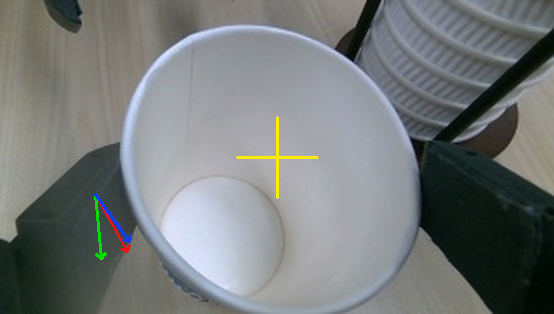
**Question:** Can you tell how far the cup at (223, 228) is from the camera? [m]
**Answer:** 0.159

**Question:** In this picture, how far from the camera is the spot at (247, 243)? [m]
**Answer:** 0.161

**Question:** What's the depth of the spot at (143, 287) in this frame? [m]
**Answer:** 0.160

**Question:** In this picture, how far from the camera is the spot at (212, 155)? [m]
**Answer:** 0.142

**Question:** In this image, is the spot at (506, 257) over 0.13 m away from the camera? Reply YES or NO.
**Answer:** NO

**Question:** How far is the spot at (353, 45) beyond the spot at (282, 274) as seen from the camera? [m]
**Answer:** 0.049

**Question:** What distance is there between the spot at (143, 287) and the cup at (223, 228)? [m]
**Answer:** 0.044

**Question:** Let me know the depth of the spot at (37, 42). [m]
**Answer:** 0.206

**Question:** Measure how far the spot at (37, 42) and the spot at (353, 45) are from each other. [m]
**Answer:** 0.181

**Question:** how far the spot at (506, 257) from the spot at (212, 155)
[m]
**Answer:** 0.098

